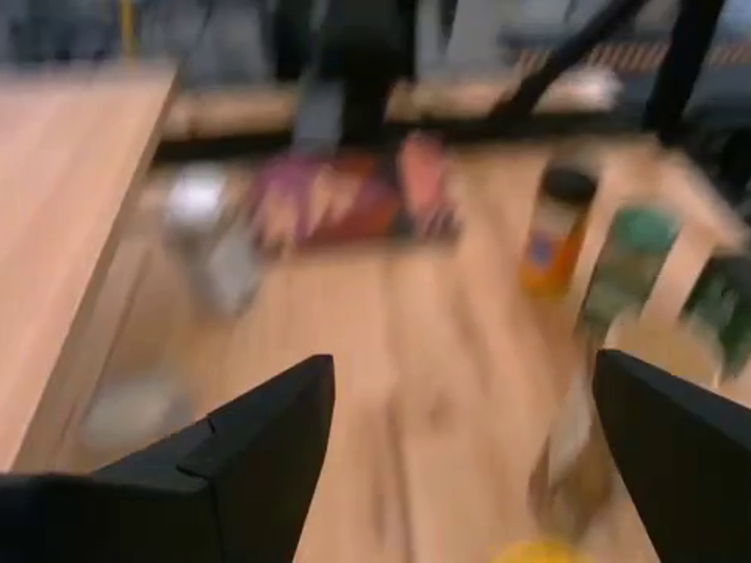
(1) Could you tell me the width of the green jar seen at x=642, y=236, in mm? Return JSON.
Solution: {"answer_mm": 41}
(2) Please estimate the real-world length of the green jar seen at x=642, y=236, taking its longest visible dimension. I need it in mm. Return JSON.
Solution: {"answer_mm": 100}
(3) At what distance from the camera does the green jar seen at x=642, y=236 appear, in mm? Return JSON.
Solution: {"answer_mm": 334}
